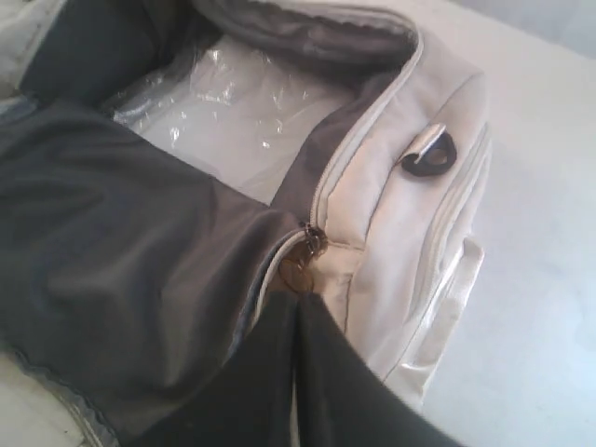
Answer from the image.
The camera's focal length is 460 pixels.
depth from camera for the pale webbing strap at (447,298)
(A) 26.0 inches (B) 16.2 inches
(B) 16.2 inches
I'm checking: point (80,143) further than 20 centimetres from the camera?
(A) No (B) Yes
(B) Yes
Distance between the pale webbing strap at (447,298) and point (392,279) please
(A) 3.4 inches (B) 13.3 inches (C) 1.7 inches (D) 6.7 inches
(D) 6.7 inches
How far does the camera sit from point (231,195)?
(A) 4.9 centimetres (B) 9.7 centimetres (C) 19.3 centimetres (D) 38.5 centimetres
(D) 38.5 centimetres
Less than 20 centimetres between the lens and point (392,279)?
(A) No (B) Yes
(A) No
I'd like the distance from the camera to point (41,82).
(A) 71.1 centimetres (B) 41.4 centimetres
(B) 41.4 centimetres
